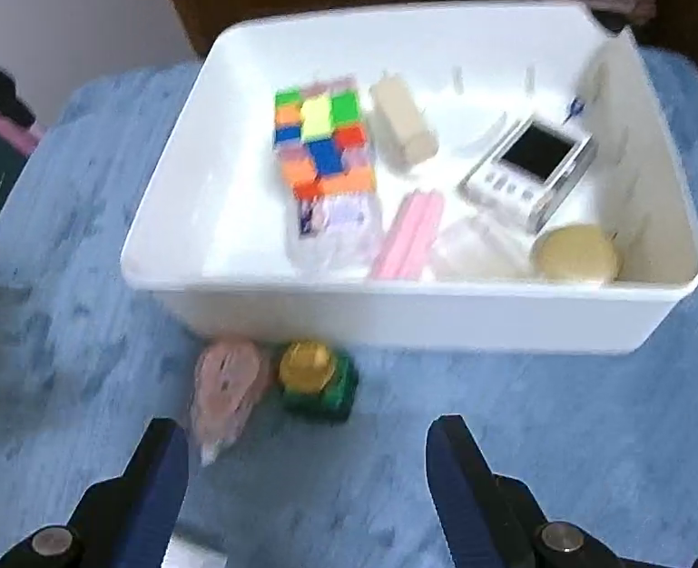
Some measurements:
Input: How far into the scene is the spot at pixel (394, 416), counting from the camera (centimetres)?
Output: About 30.9 cm.
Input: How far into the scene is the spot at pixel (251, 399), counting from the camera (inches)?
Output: Looks like 12.6 in.
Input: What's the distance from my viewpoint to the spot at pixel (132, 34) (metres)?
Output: The camera is 1.243 m from the spot at pixel (132, 34).
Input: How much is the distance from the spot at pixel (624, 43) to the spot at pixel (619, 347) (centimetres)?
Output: They're about 20.9 cm apart.
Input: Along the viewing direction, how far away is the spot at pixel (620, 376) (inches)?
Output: Looks like 11.6 in.
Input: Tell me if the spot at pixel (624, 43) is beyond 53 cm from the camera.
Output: no
